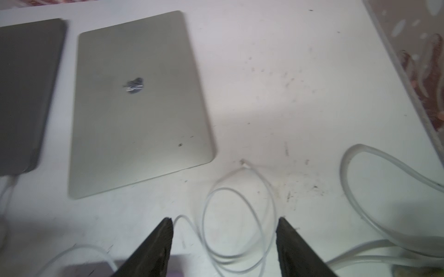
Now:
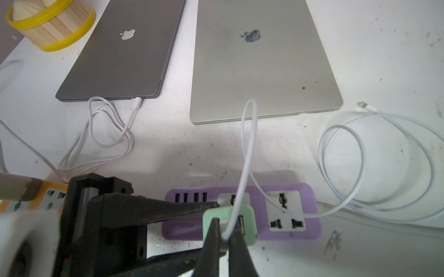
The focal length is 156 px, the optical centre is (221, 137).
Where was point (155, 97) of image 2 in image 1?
[29, 170]
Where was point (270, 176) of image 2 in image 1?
hidden
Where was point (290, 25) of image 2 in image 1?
[172, 71]
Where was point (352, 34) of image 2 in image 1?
[229, 75]
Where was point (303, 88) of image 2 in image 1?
[180, 145]
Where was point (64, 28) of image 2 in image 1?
out of view
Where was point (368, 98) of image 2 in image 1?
[238, 143]
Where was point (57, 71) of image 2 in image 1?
out of view
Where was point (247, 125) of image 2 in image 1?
[132, 188]
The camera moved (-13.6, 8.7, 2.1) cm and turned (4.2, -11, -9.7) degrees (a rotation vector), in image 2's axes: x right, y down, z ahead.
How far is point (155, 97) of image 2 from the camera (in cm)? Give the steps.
In image 1: (29, 170)
Lens distortion: small
Without the rotation = (29, 170) rotated by (-4.2, 11, 9.7) degrees = (86, 150)
Parallax in x = 86 - 155 = -69 px
Pixels from centre = 86 - 221 = -135 px
Depth = (focal length * move right - pixels from centre * move ahead) / parallax = (156 * (-13.6) - (-135) * 2.1) / (-69) = (-2121.6 - (-283.5)) / (-69) = -1838.1 / (-69) = 26.6 cm
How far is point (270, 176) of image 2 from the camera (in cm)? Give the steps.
In image 1: hidden, so can't triangulate
Depth by eye: about 19.7 cm
